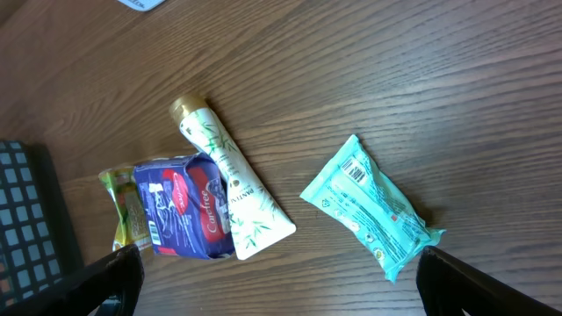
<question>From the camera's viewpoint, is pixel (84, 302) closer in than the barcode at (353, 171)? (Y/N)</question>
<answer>Y</answer>
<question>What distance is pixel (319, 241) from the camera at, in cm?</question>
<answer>33.3 centimetres</answer>
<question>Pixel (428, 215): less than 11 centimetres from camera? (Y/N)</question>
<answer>N</answer>
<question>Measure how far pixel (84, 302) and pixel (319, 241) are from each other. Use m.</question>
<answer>0.288 metres</answer>
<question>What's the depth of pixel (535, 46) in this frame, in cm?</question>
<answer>23.1 centimetres</answer>
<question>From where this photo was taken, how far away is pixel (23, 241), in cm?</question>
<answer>49.5 centimetres</answer>
